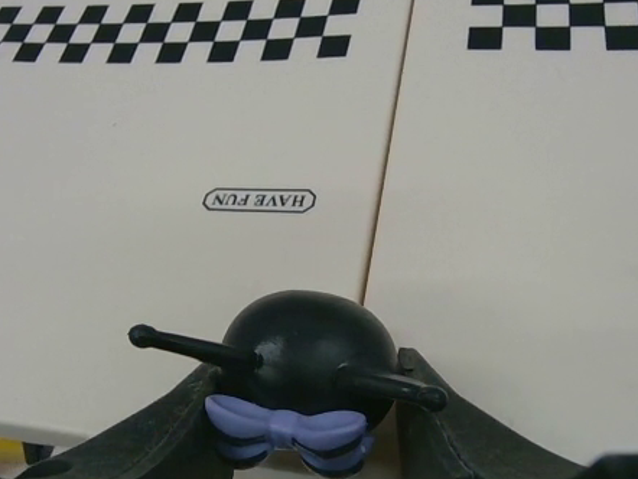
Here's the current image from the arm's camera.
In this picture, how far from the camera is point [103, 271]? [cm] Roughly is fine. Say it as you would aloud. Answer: Twenty centimetres.
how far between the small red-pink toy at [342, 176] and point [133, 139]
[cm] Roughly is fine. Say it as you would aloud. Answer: No small red-pink toy visible.
